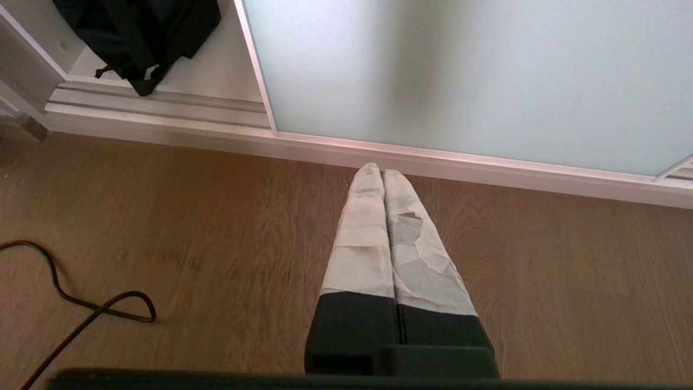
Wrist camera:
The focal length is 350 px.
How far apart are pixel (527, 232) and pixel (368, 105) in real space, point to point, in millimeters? 453 mm
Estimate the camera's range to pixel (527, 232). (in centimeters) 76.4 cm
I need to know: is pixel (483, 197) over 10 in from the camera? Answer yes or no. yes
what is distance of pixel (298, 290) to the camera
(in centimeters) 68.7 cm
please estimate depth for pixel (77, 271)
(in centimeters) 68.2 cm
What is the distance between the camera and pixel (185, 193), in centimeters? 76.4 cm
